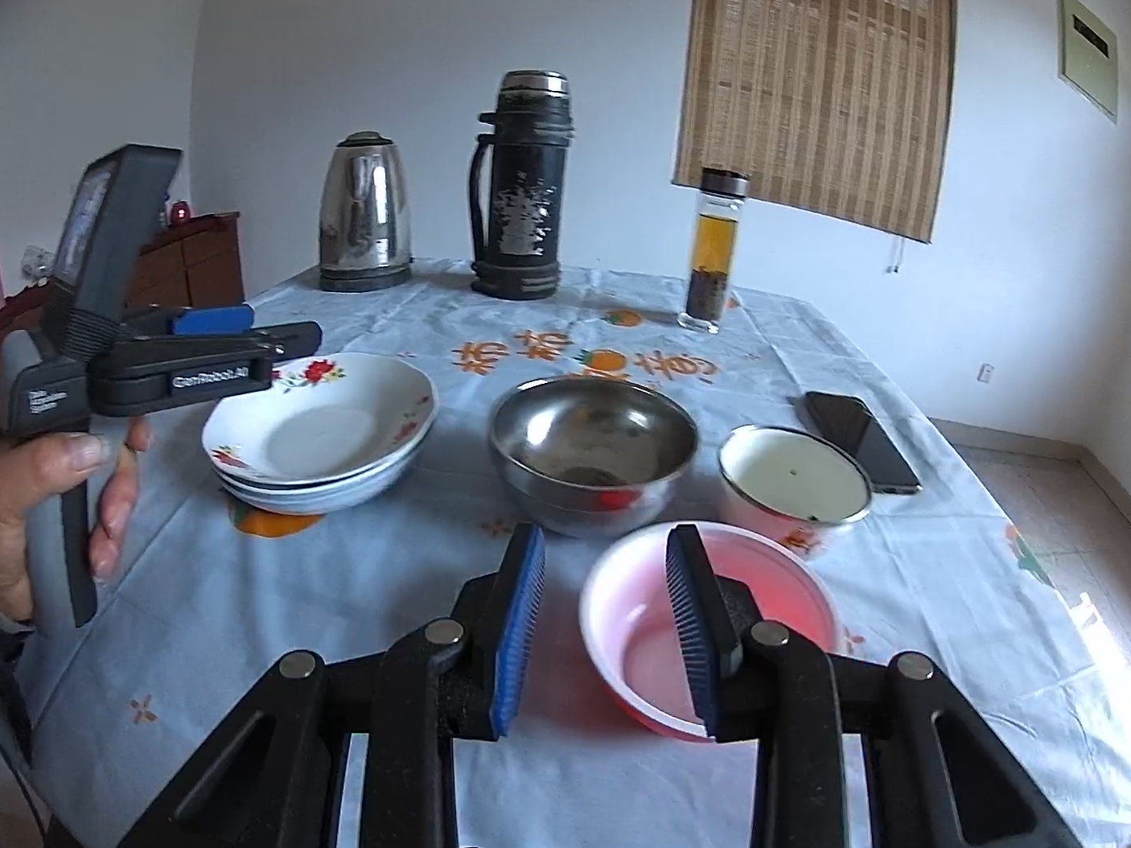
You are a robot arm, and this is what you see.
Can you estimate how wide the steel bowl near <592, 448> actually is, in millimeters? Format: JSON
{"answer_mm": 118}
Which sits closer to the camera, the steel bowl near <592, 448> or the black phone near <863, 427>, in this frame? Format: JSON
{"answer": "steel bowl"}
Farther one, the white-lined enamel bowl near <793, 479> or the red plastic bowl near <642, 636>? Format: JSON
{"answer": "white-lined enamel bowl"}
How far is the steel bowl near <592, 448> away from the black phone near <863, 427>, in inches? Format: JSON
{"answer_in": 11.5}
